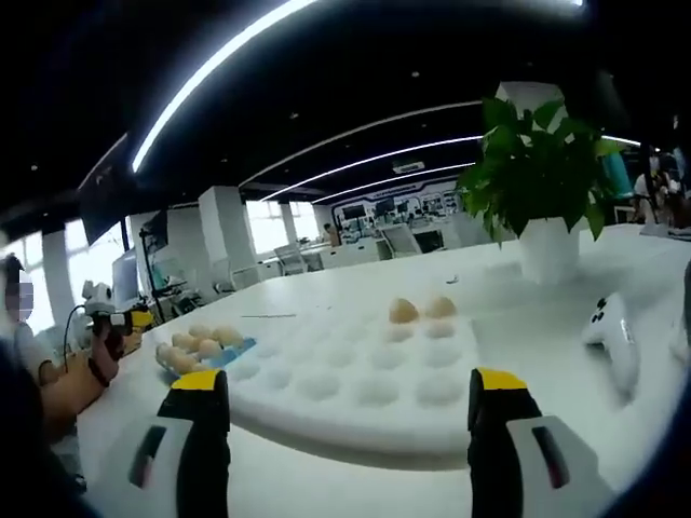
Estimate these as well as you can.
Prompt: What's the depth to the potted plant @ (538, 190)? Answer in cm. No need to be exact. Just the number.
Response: 25

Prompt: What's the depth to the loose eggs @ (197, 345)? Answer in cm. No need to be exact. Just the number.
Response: 30

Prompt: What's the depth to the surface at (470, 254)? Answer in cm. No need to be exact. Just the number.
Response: 75

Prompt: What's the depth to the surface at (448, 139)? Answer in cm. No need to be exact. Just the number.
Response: 377

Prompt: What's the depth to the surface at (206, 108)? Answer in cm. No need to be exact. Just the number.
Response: 172

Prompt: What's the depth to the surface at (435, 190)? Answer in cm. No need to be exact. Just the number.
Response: 464

